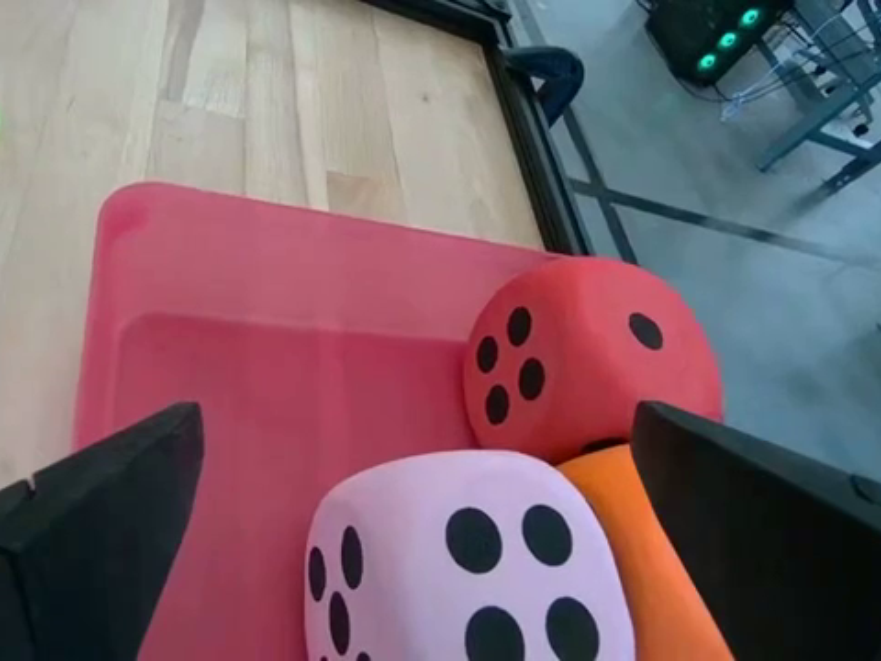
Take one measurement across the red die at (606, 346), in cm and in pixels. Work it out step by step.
Real size ≈ 10.5 cm
Edges: (462, 387), (695, 322)
Apparent size = √((695 − 462)² + (387 − 322)²) = 242 px
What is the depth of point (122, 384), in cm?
23.3
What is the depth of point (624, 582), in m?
0.196
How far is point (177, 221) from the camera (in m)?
0.259
